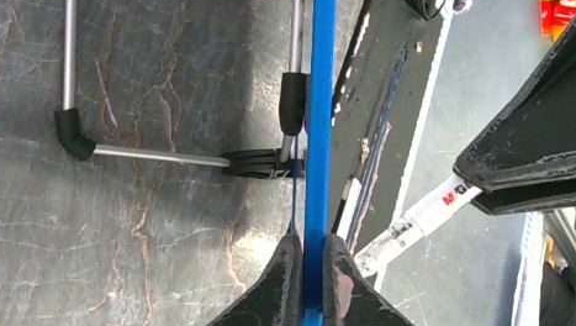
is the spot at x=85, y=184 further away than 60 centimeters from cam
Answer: Nope.
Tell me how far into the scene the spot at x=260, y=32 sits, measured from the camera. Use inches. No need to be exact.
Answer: Depth: 14 inches.
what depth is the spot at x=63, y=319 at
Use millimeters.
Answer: Somewhere near 257 millimeters.
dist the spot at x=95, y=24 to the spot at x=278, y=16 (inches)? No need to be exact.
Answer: I'd say 5 inches.
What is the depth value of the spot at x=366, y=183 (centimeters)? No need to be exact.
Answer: 45 centimeters, roughly.
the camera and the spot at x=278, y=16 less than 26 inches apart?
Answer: Yep.
